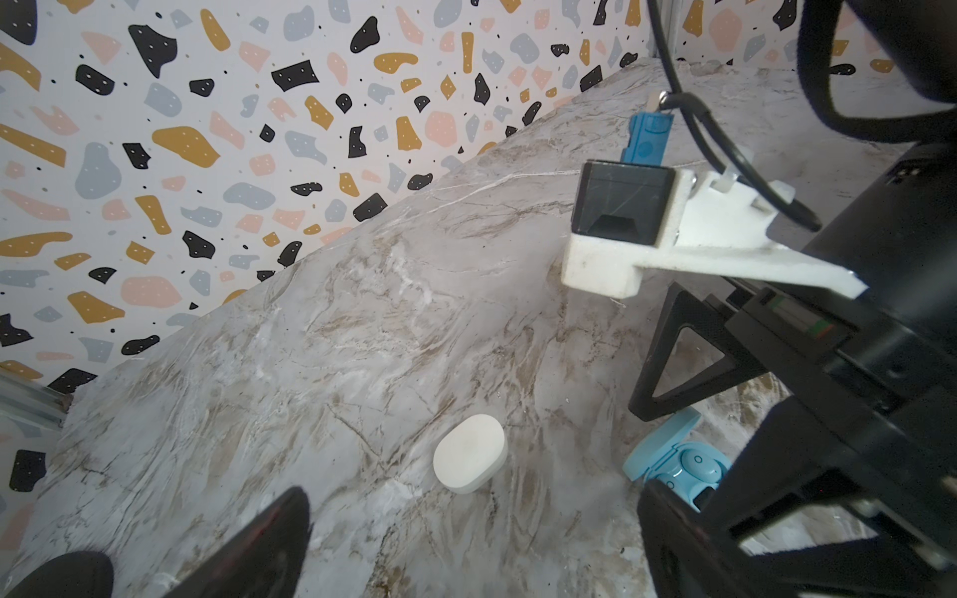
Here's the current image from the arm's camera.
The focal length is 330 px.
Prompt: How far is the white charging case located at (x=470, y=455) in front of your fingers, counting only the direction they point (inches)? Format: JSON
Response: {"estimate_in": 4.4}

